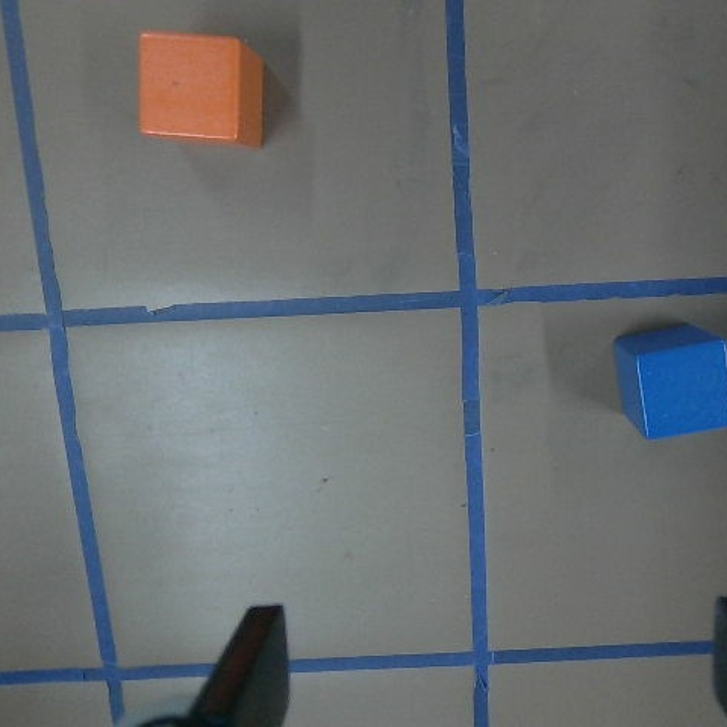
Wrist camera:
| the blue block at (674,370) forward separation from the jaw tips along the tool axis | 21.7 cm |
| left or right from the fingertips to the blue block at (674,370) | Right |
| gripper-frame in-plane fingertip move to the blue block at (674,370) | Right: 11.0 cm and up: 3.5 cm |
